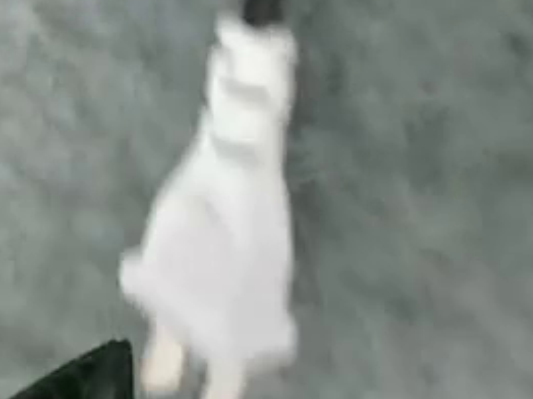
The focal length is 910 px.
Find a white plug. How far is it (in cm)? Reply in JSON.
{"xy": [210, 273], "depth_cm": 11.6}
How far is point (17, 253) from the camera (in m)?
0.133
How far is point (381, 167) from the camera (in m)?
0.115
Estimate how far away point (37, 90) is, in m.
0.117
